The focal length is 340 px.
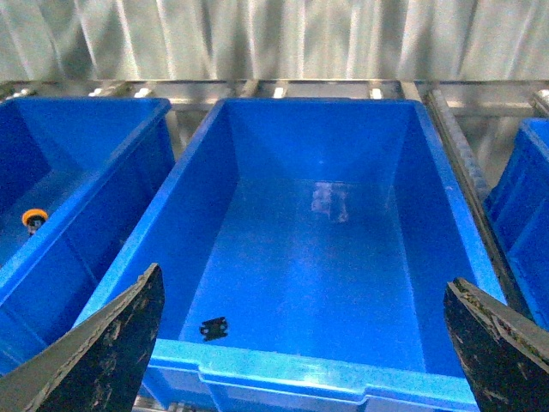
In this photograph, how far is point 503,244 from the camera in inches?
20.99

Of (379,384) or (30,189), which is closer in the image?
(379,384)

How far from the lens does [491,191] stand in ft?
1.983

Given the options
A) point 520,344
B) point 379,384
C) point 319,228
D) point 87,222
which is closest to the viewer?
point 520,344

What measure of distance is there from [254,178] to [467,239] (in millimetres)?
475

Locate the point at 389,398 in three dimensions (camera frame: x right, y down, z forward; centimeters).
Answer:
(7.8, 12.8, 23.0)

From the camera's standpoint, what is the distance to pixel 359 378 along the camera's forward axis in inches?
9.11

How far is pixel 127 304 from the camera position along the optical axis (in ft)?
0.267

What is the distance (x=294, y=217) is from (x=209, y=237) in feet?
0.538

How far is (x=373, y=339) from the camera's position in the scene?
1.453ft

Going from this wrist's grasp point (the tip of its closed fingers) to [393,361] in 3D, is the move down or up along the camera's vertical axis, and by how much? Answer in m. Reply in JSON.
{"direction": "down", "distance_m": 0.164}

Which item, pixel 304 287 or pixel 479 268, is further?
pixel 304 287

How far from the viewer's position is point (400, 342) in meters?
0.438

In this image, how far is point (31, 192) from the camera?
739 mm

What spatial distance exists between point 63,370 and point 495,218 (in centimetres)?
65.9

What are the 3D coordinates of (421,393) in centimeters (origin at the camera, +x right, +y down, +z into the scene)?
(9.6, 12.1, 22.3)

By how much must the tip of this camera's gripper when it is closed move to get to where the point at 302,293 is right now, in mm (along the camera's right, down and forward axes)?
(33, 101, 405)

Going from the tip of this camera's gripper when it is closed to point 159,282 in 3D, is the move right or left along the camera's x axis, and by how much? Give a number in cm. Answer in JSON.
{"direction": "left", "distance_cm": 4.1}

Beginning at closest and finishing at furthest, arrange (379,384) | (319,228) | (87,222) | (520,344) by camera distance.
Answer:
(520,344), (379,384), (87,222), (319,228)

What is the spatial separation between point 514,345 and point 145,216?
1.247 feet

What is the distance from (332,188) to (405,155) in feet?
0.517

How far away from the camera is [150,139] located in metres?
0.587

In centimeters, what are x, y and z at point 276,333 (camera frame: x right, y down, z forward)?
(0.2, 16.4, 45.5)

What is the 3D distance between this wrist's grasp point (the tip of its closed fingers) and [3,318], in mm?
364

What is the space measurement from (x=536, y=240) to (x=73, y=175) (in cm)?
89.7

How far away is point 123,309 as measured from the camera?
8.0 centimetres

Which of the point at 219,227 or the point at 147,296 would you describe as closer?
the point at 147,296
